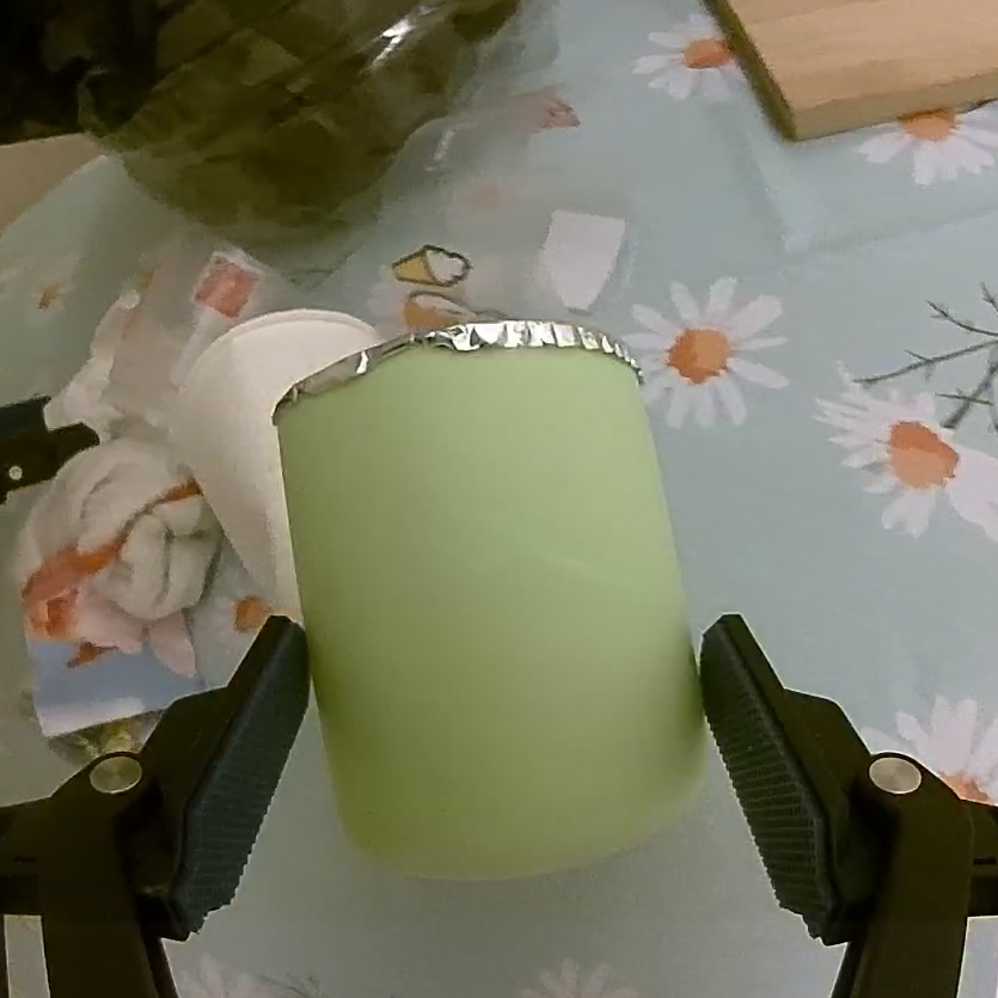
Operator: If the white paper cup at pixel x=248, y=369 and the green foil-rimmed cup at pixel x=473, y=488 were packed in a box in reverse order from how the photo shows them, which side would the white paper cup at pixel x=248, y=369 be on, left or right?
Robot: right
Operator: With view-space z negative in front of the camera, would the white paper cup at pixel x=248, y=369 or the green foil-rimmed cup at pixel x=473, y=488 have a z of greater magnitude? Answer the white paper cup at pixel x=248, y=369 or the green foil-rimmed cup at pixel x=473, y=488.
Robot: the white paper cup
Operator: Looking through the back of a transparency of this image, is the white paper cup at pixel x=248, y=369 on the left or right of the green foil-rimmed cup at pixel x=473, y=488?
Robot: right
